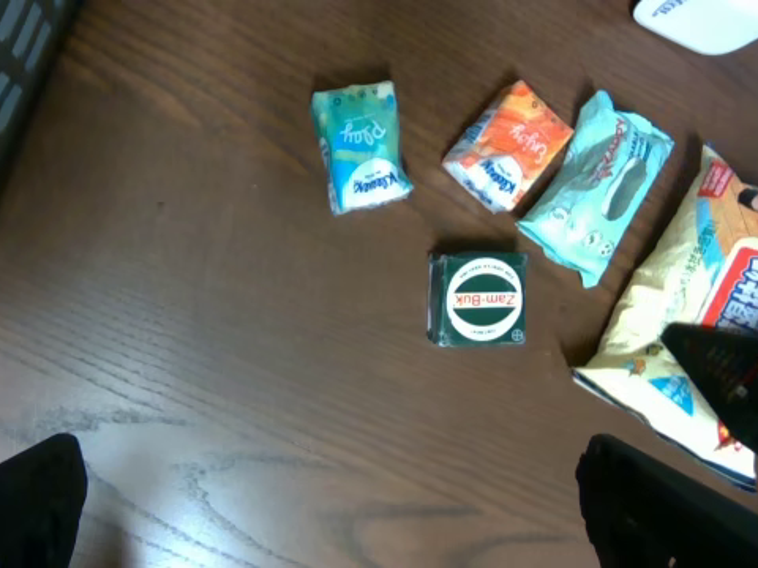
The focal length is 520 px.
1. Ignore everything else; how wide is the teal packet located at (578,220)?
6 centimeters
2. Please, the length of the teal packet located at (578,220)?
11 centimeters
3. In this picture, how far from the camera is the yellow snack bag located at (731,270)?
35 centimeters
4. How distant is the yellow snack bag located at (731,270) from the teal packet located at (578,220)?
12 centimeters
